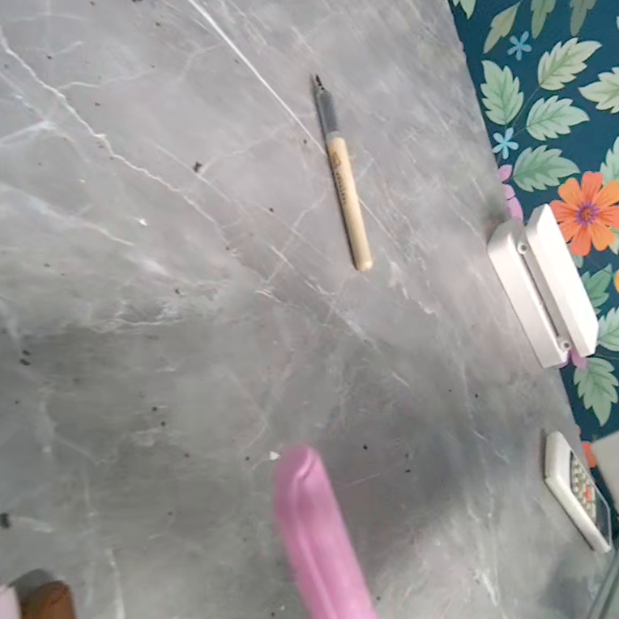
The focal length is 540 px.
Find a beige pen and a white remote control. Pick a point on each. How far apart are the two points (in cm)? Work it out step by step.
Beige pen: at (325, 100), depth ≈ 35.1 cm
White remote control: at (568, 475), depth ≈ 51.0 cm
Gap across the image ≈ 33.0 cm
Depth gap = 51.0 − 35.1 = 15.9 cm
Straight-line distance = √(gap across the image² + depth gap²) = √(33.0² + 15.9²) = 36.6 cm
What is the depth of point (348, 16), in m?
0.420
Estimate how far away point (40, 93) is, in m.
0.203
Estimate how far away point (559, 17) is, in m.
0.627
